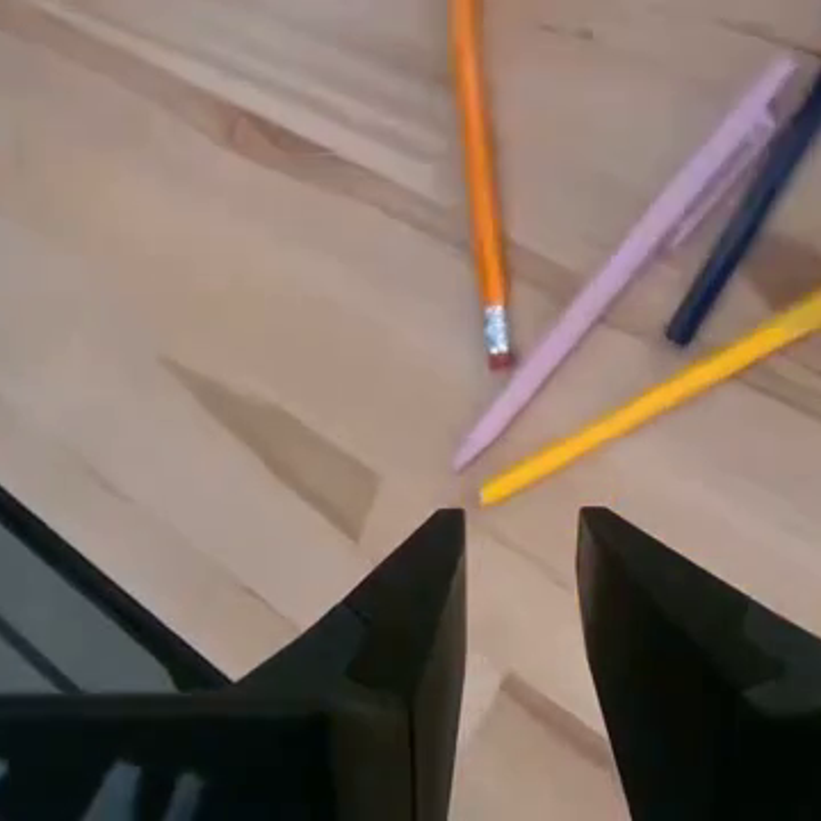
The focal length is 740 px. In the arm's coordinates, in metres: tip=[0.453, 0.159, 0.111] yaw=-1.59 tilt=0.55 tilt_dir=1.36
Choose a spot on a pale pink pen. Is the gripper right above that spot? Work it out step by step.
Pale pink pen: at (632, 258)
Where the gripper would land: (709, 392)
Gap right in the image ≈ -0.023 m
Gap up in the image ≈ 0.035 m
Image right, in the arm's axes = (cos(yaw), sin(yaw)) = (cos(-1.59), sin(-1.59)) = (-0.019, -1.000)
Image up, in the arm's axes = (-sin(yaw), cos(yaw)) = (1.000, -0.019)
Move = gap right × image right + gap up × image up = -0.023 × (-0.019, -1.000) + 0.035 × (1.000, -0.019) = (0.035, 0.022) m
Target = tip + move = (0.453, 0.159) + (0.035, 0.022) = (0.488, 0.181) m
Distance to move = √(0.035² + 0.022²) = 0.041 m
Lined up (within 0.02 m)? 0.041 ≥ 0.02, so no
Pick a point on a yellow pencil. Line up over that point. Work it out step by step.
Yellow pencil: at (767, 343)
Where the gripper would land: (709, 392)
Gap right in the image ≈ 0.013 m
Gap up in the image ≈ 0.014 m
Image right, in the arm's axes = (cos(yaw), sin(yaw)) = (cos(-1.59), sin(-1.59)) = (-0.019, -1.000)
Image up, in the arm's axes = (-sin(yaw), cos(yaw)) = (1.000, -0.019)
Move = gap right × image right + gap up × image up = 0.013 × (-0.019, -1.000) + 0.014 × (1.000, -0.019) = (0.014, -0.013) m
Target = tip + move = (0.453, 0.159) + (0.014, -0.013) = (0.467, 0.146) m
Distance to move = √(0.014² + (-0.013)²) = 0.019 m
Lined up to begin with (within 0.02 m)? 0.019 < 0.02, so yes
